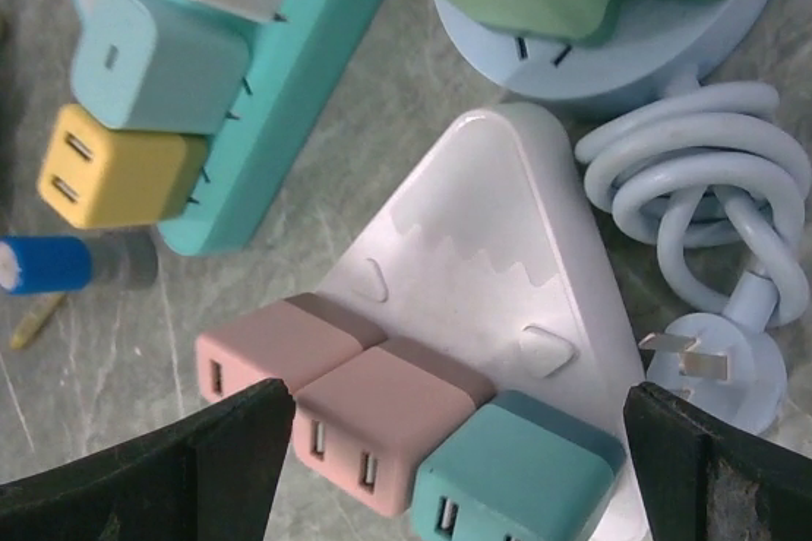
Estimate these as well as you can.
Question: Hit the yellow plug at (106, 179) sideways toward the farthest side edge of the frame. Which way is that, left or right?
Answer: right

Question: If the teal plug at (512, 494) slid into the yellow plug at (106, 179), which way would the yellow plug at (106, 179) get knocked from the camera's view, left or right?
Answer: left

